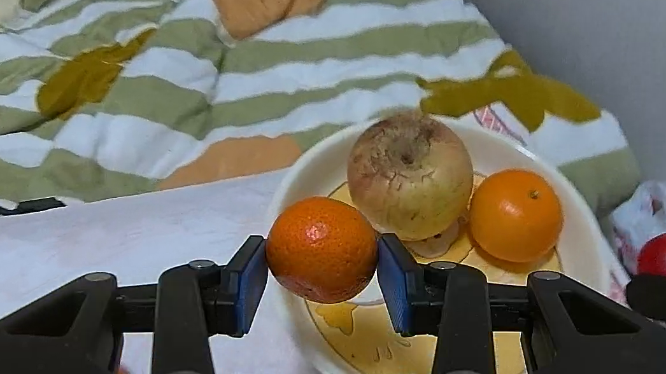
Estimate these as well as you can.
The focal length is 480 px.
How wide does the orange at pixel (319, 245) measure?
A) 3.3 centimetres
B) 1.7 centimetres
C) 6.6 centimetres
A
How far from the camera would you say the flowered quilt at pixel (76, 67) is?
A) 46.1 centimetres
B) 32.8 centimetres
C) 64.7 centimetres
C
